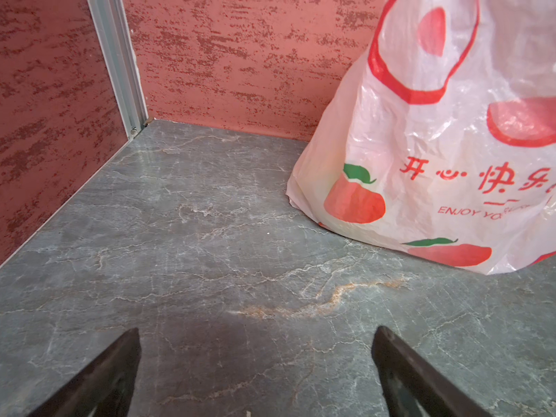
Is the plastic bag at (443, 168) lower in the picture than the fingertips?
no
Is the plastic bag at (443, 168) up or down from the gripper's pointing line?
up
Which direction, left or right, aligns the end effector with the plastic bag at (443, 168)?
right
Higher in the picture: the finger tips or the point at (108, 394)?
the finger tips
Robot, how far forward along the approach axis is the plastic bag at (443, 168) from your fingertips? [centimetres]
7.7
